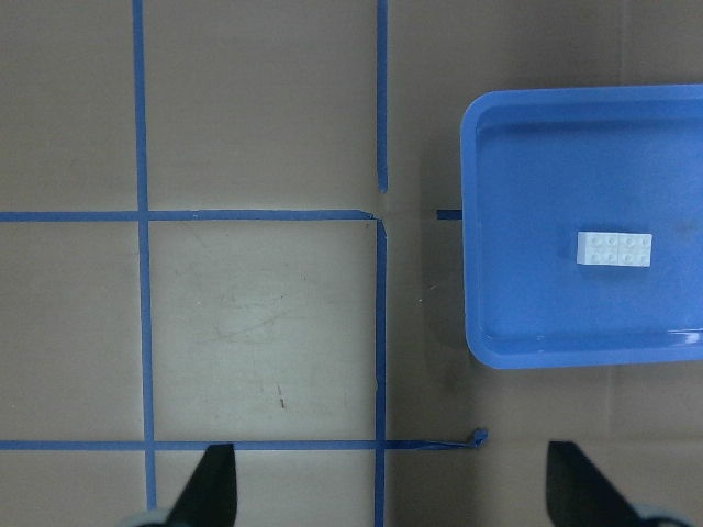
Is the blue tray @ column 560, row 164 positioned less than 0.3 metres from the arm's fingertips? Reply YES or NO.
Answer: NO
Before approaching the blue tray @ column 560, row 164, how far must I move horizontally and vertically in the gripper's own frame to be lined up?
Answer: right by 0.193 metres and up by 0.119 metres
